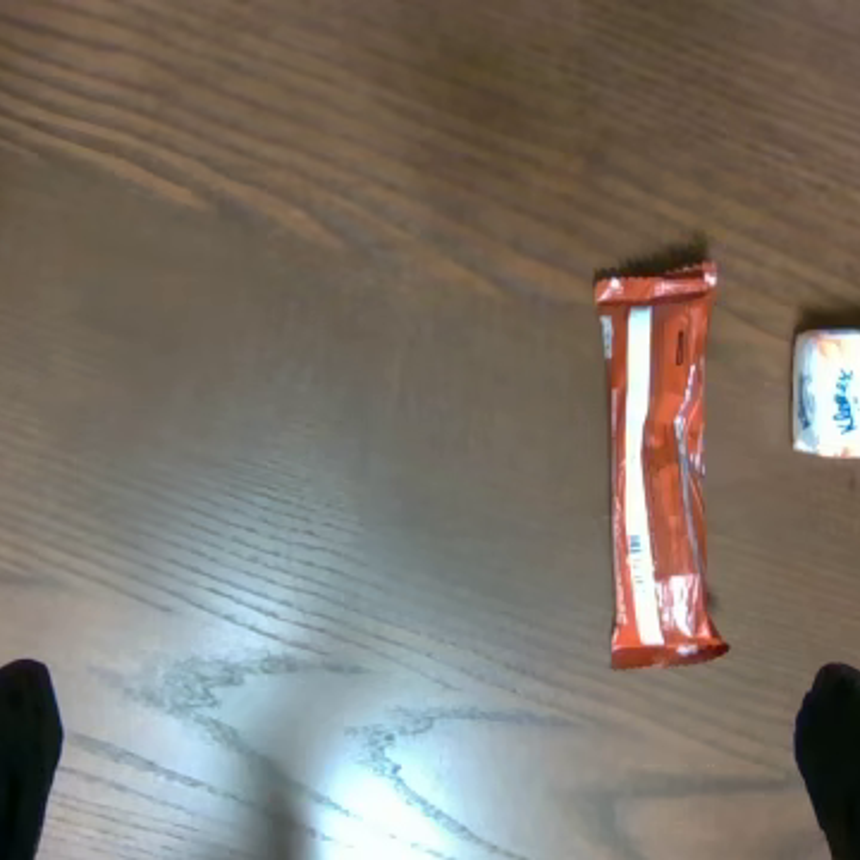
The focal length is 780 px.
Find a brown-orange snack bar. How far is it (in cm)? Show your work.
Pixel: (655, 309)
Edge pixels: (655, 277), (667, 664)
Apparent size = √((667 − 655)² + (664 − 277)²) = 387 px
True size ≈ 17.8 cm
Depth = focal length × true size / apparent size = 780 × 17.8 / 387 = 35.9 cm
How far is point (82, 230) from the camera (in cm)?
34.5
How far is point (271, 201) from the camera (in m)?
0.346
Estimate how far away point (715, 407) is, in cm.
35.9
